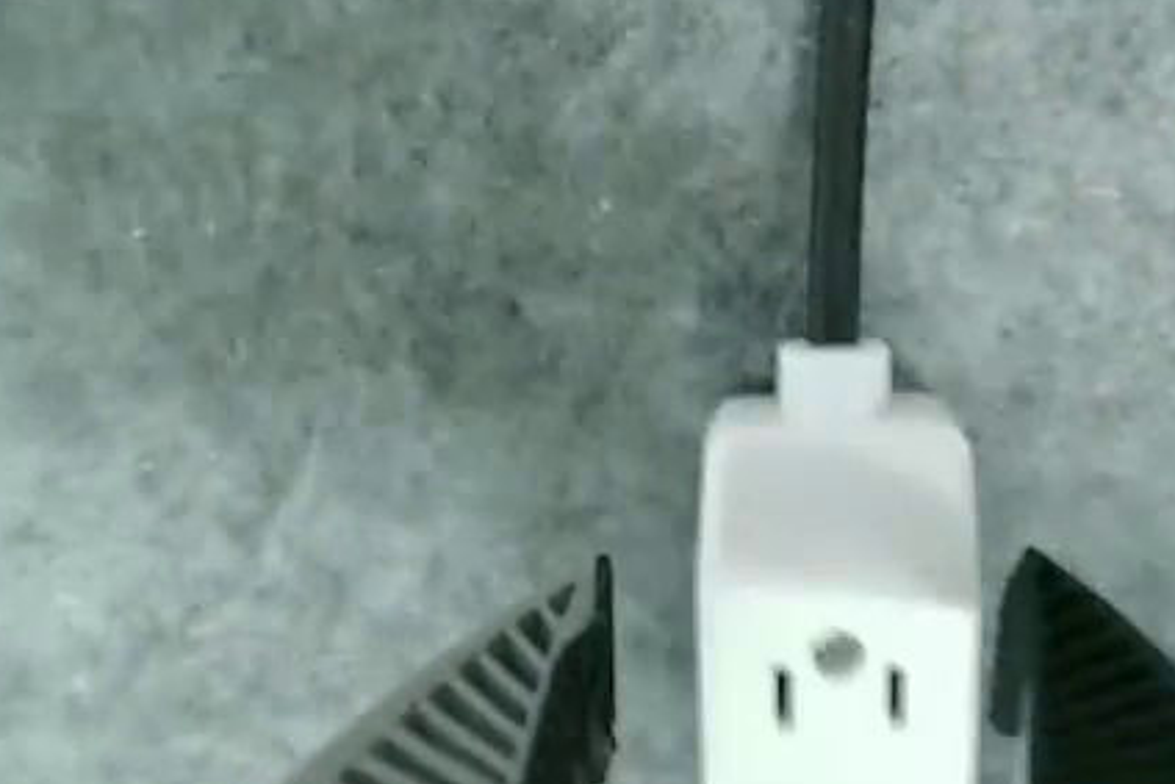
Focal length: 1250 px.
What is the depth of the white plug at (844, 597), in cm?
12.4
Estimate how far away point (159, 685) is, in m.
0.160
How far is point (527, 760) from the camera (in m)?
0.096
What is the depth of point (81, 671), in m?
0.159
